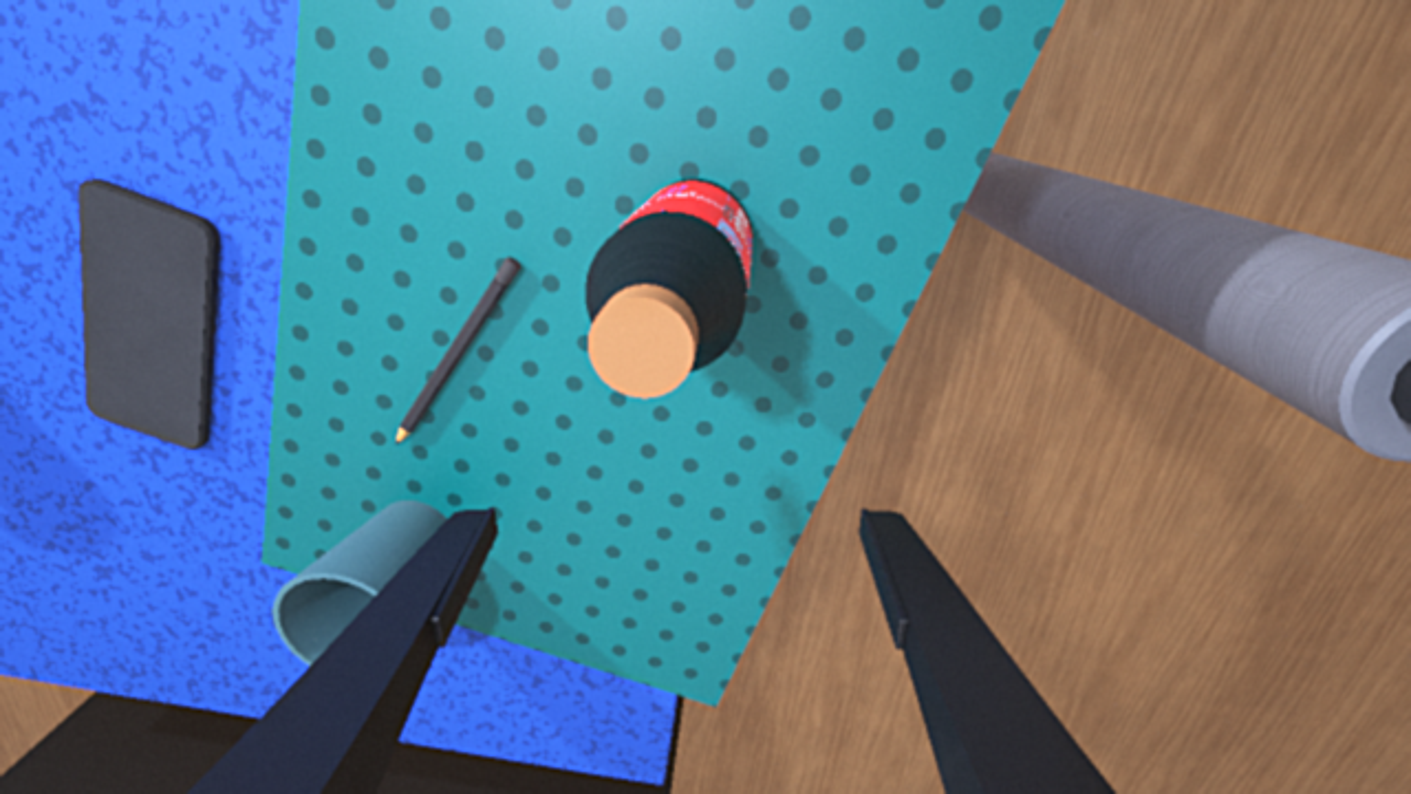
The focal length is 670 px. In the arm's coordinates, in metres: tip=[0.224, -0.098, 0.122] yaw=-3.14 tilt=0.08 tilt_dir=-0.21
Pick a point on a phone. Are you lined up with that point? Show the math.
Phone: pixel (148, 312)
Spot straight below the gripper: (715, 339)
Error right in the picture ≈ -0.321 m
Error up in the picture ≈ -0.034 m, after correcting for the viewing angle (in raw pixels, the point is above the landing spot)
Picture right, in the arm's axes = (cos(yaw), sin(yaw)) = (cos(-3.14), sin(-3.14)) = (-1.000, -0.002)
Picture up, in the arm's axes = (-sin(yaw), cos(yaw)) = (0.002, -1.000)
Move = error right × picture right + error up × picture up = -0.321 × (-1.000, -0.002) + (-0.034) × (0.002, -1.000) = (0.321, 0.035) m
Target = tip + move = (0.224, -0.098) + (0.321, 0.035) = (0.545, -0.063) m
Length of the move = √(0.321² + 0.035²) = 0.323 m
Lined up (within 0.02 m)? 0.323 ≥ 0.02, so no
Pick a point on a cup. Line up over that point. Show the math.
Cup: pixel (358, 563)
Spot straight below the gripper: (715, 339)
Error right in the picture ≈ -0.189 m
Error up in the picture ≈ -0.147 m
Picture right, in the arm's axes = (cos(yaw), sin(yaw)) = (cos(-3.14), sin(-3.14)) = (-1.000, -0.002)
Picture up, in the arm's axes = (-sin(yaw), cos(yaw)) = (0.002, -1.000)
Move = error right × picture right + error up × picture up = -0.189 × (-1.000, -0.002) + (-0.147) × (0.002, -1.000) = (0.189, 0.147) m
Target = tip + move = (0.224, -0.098) + (0.189, 0.147) = (0.413, 0.049) m
Length of the move = √(0.189² + 0.147²) = 0.239 m
Lined up before moving (within 0.02 m)? 0.239 ≥ 0.02, so no
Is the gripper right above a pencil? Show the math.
Pencil: pixel (459, 345)
Spot straight below the gripper: (715, 339)
Error right in the picture ≈ -0.146 m
Error up in the picture ≈ -0.049 m
Picture right, in the arm's axes = (cos(yaw), sin(yaw)) = (cos(-3.14), sin(-3.14)) = (-1.000, -0.002)
Picture up, in the arm's axes = (-sin(yaw), cos(yaw)) = (0.002, -1.000)
Move = error right × picture right + error up × picture up = -0.146 × (-1.000, -0.002) + (-0.049) × (0.002, -1.000) = (0.146, 0.049) m
Target = tip + move = (0.224, -0.098) + (0.146, 0.049) = (0.370, -0.049) m
Length of the move = √(0.146² + 0.049²) = 0.154 m
Lined up (within 0.02 m)? 0.154 ≥ 0.02, so no
